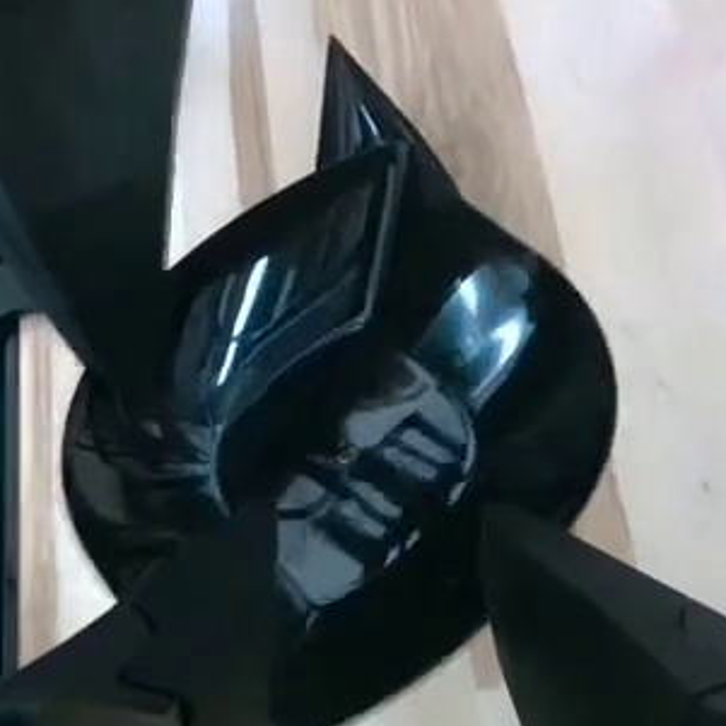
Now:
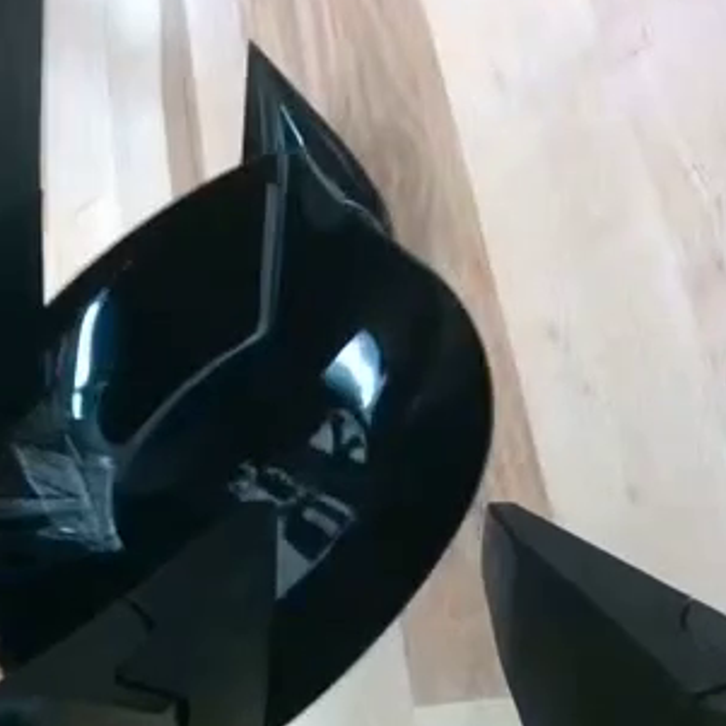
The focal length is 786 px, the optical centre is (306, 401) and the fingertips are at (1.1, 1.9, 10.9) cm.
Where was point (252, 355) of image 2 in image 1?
[353, 337]
